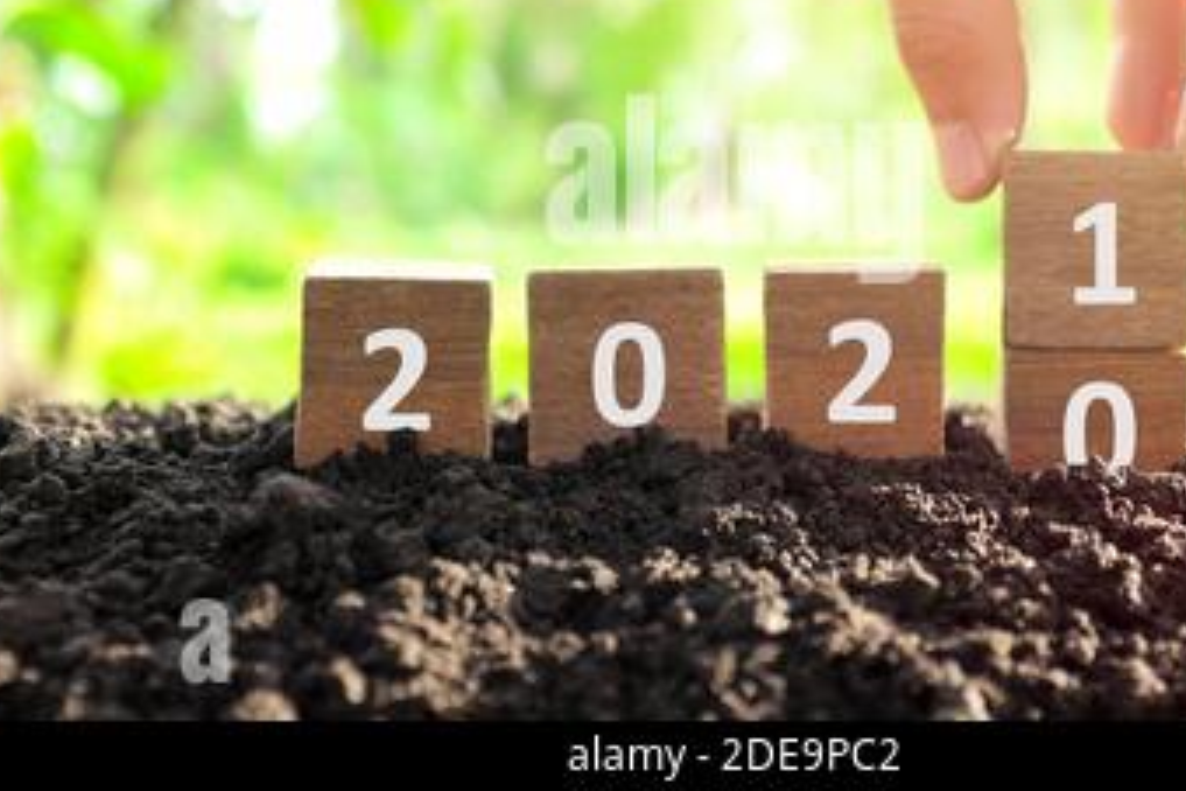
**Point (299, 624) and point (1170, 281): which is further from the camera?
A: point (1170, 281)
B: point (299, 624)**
A: point (1170, 281)

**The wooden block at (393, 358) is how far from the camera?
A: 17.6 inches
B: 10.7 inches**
A: 17.6 inches

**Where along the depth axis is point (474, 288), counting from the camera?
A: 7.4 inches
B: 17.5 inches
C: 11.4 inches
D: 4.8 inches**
B: 17.5 inches

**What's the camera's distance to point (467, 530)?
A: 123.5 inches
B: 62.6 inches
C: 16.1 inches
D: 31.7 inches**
C: 16.1 inches

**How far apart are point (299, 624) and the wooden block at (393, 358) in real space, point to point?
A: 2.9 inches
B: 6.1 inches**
A: 2.9 inches

